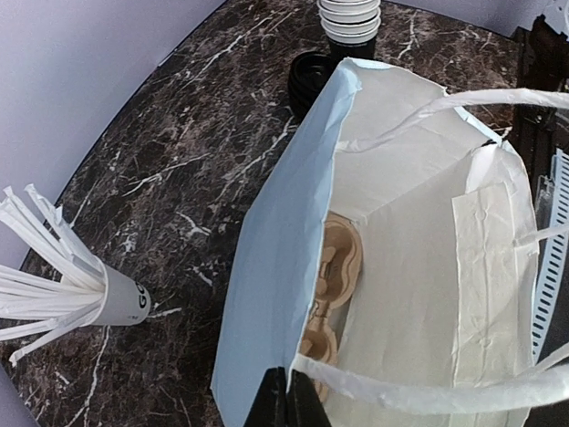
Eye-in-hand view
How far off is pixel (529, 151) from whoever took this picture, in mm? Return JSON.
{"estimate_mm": 372}
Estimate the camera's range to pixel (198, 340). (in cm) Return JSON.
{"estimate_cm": 37.0}
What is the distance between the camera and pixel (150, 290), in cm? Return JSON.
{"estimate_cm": 41.0}
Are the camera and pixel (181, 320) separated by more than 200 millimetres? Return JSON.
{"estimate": true}
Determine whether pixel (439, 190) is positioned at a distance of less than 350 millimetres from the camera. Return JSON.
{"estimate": true}
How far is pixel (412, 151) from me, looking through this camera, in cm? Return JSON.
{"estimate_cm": 19.9}
